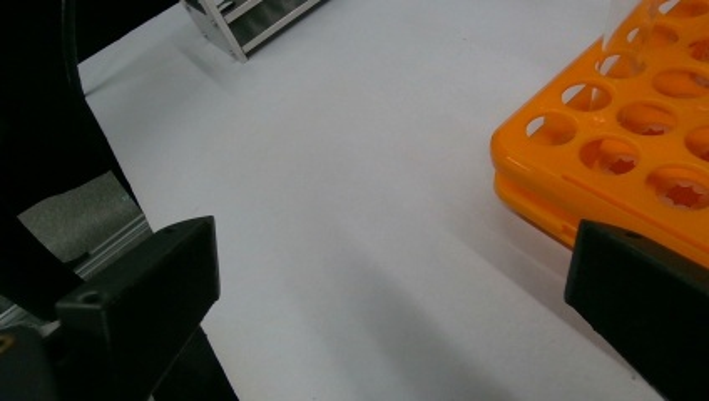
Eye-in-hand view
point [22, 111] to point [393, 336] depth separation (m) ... 0.836
